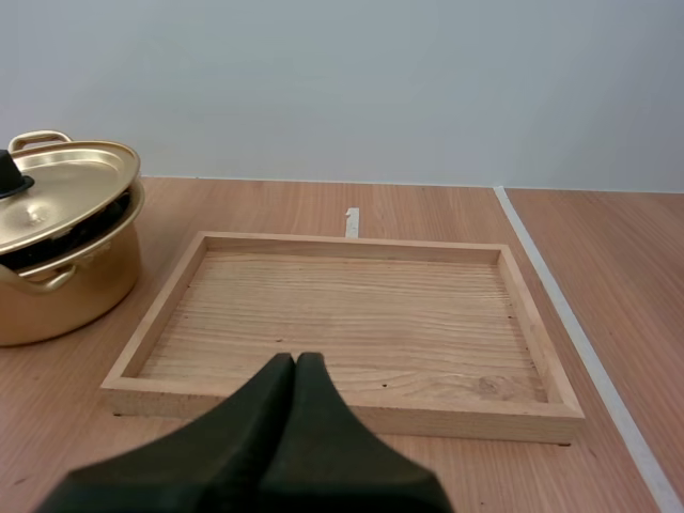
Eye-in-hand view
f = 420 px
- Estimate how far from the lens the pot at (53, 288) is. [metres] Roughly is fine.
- 0.25m.
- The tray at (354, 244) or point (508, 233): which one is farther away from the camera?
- Point (508, 233).
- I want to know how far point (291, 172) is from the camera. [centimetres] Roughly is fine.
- 48cm.
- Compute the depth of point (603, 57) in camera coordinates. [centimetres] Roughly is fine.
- 39cm.
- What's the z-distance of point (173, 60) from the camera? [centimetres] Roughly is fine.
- 41cm.
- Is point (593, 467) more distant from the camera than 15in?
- No.
